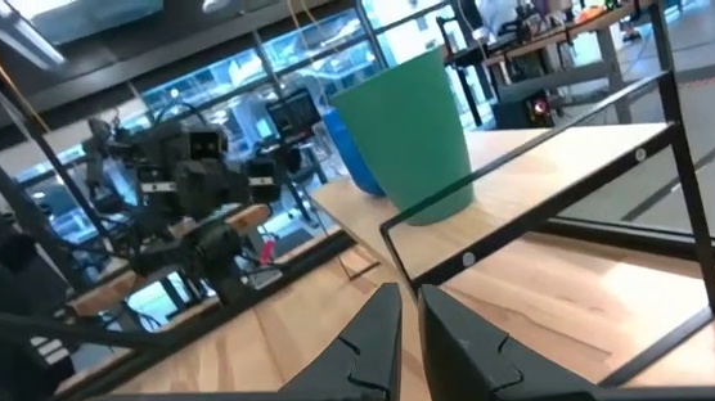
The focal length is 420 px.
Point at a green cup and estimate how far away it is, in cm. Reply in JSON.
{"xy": [396, 109], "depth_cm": 24.8}
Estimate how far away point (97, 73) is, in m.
3.543
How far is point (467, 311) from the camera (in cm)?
8.7
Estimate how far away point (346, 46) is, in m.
4.054
